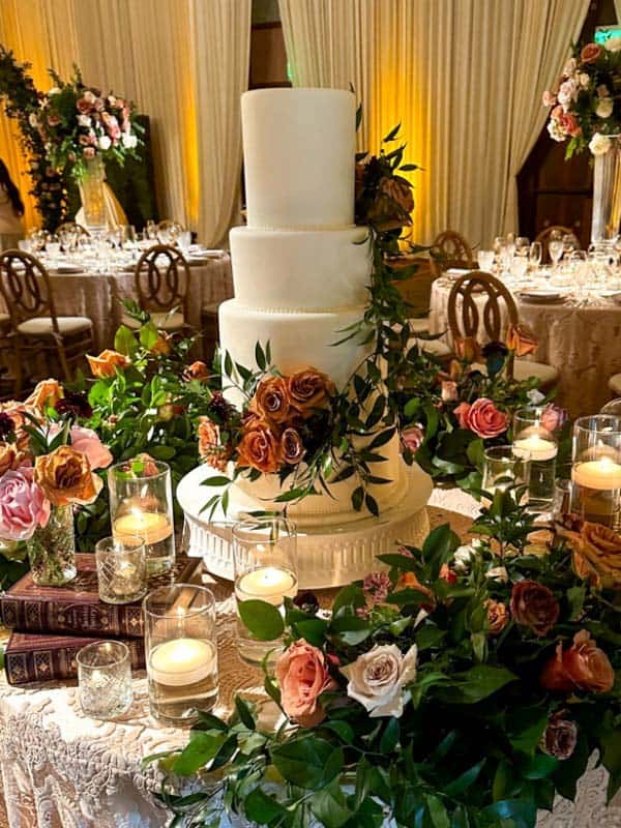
point-to-point distance the glass votive holder @ [263, 575]–the floating candle @ [182, 661] ... 0.16 meters
depth at the cylindrical glass vase @ [180, 652] ... 1.41 meters
the glass votive holder @ [263, 575] z-depth ... 1.50 meters
depth of the white tiered wedding cake @ [306, 321] ... 1.60 meters
nearer of the surface at [375, 235] and the surface at [531, 626] ... the surface at [531, 626]
farther from viewpoint the floating candle @ [182, 661] vs the surface at [124, 379] ... the surface at [124, 379]
the surface at [23, 510] z distance from camera ... 1.48 meters
